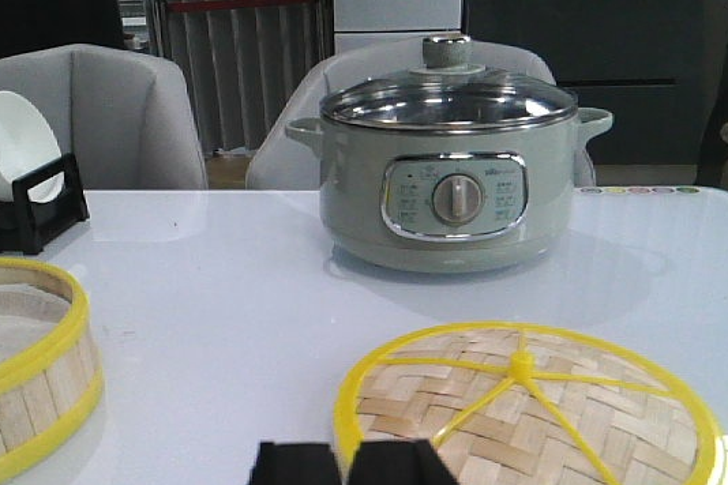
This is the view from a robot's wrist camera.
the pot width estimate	25.1 centimetres
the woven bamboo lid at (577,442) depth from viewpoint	34.9 centimetres
